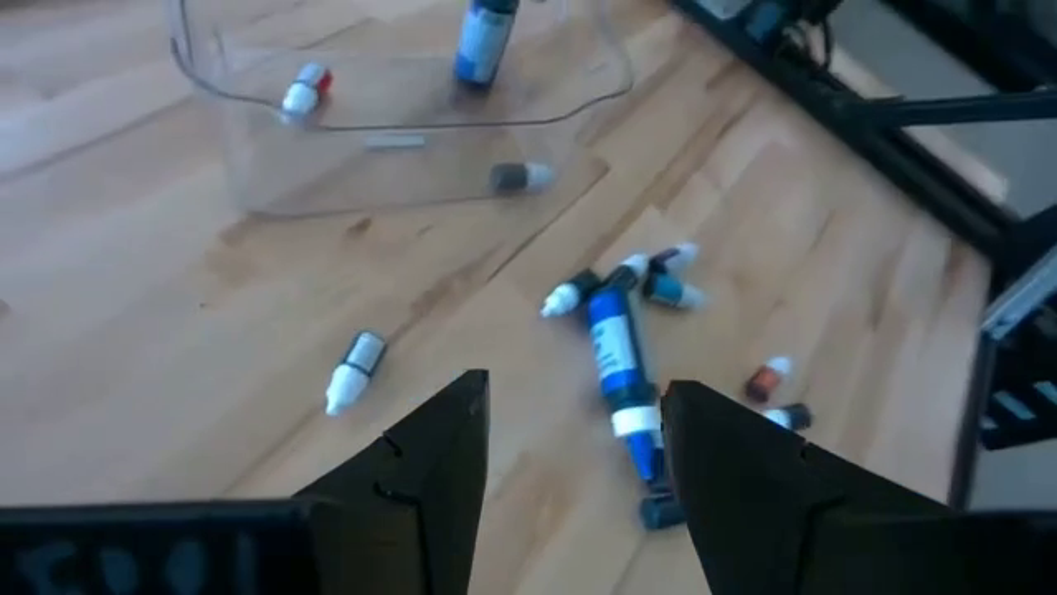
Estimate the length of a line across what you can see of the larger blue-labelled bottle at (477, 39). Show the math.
True size ≈ 3.5 cm
Edge pixels: (461, 35), (506, 46)
Size in the image = sqrt((506 - 461)^2 + (46 - 35)^2) = 46 px
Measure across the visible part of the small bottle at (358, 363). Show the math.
True size ≈ 4.8 cm
Edge pixels: (327, 414), (376, 336)
Size in the image = sqrt((376 - 327)^2 + (414 - 336)^2) = 92 px
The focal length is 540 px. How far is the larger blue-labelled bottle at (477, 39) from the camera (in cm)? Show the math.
Distance = focal length * true size / size in the image = 540 * 3.5 / 46 = 41.1 cm
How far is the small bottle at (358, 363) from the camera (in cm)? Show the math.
Distance = focal length * true size / size in the image = 540 * 4.8 / 92 = 28.2 cm
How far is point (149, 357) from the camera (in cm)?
27.4
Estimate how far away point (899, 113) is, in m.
0.552
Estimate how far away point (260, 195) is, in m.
0.335
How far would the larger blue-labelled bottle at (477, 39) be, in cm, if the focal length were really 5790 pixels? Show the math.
Distance = focal length * true size / size in the image = 5790 * 3.5 / 46 = 440.5 cm
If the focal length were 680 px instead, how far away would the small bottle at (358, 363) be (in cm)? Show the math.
Distance = focal length * true size / size in the image = 680 * 4.8 / 92 = 35.5 cm
